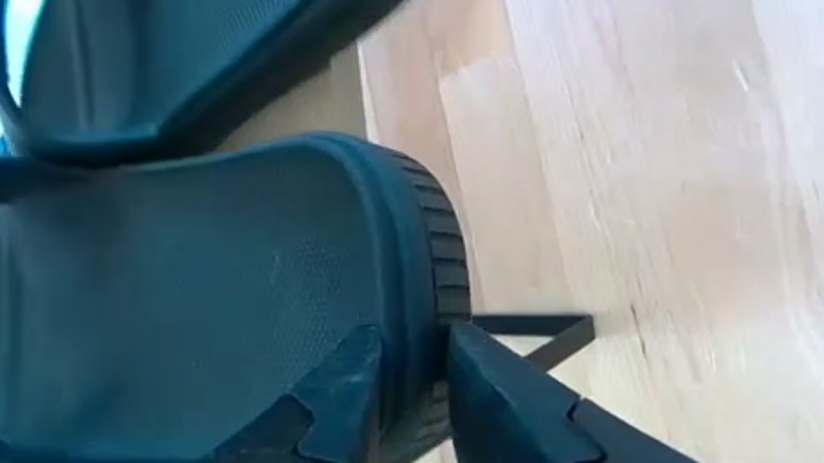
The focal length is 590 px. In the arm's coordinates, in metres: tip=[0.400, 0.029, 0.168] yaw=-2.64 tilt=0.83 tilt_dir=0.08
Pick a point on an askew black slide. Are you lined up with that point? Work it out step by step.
Askew black slide: pixel (137, 292)
Spot straight below the gripper: (416, 354)
Error right in the picture: about -0.099 m
Error up in the picture: about 0.005 m
Picture right, in the arm's axes = (cos(yaw), sin(yaw)) = (cos(-2.64), sin(-2.64)) = (-0.877, -0.481)
Picture up, in the arm's axes = (-sin(yaw), cos(yaw)) = (0.481, -0.877)
Move = error right * picture right + error up * picture up = -0.099 * (-0.877, -0.481) + 0.005 * (0.481, -0.877) = (0.089, 0.043) m
New position = tip + move = (0.400, 0.029) + (0.089, 0.043) = (0.489, 0.072) m
Distance to move = sqrt(0.089^2 + 0.043^2) = 0.099 m
Lined up (within 0.02 m)? 0.099 >= 0.02, so no
